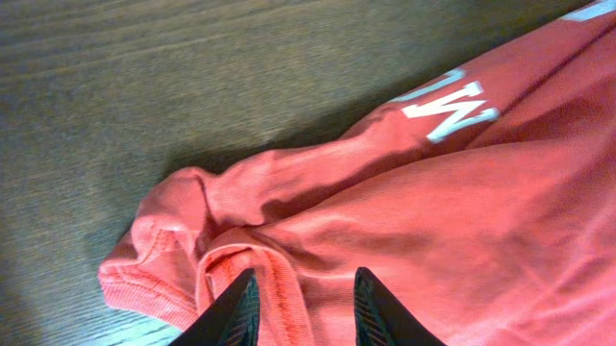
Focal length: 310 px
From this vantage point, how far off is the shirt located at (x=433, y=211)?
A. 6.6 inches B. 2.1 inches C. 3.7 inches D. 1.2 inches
A
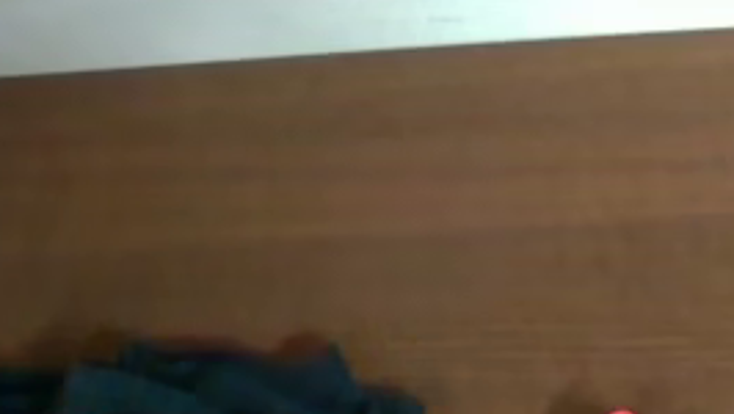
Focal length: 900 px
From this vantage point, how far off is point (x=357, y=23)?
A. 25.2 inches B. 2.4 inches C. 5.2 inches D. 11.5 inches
A
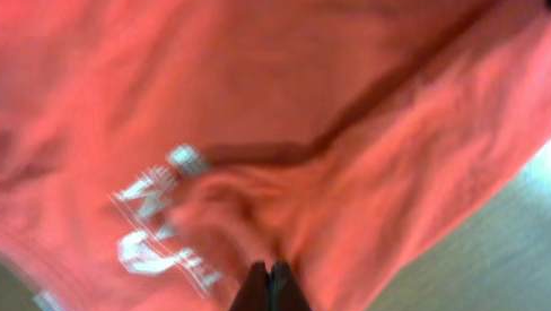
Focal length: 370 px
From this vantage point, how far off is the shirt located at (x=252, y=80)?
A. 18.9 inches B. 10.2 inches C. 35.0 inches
B
